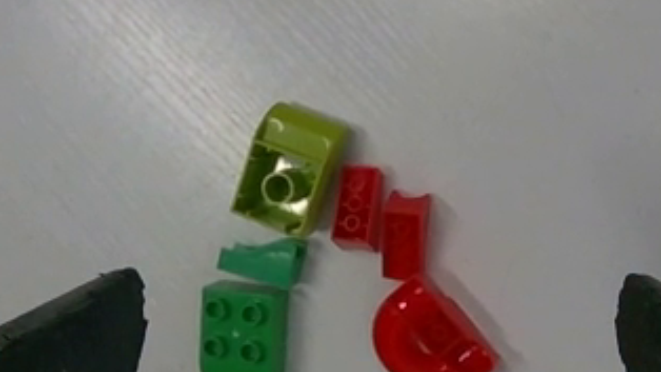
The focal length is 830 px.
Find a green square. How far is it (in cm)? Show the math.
Pixel: (243, 335)
Endpoints: (201, 333), (288, 340)
Apparent span = sqrt((288 - 201)^2 + (340 - 333)^2) = 87 px
Physical span ≈ 3.6 cm
Distance = focal length * physical span / apparent span = 830 * 3.6 / 87 = 34.3 cm
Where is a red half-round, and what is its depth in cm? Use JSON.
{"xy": [428, 337], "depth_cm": 32.6}
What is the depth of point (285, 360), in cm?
35.6
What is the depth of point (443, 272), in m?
0.34
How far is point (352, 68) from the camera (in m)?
0.34
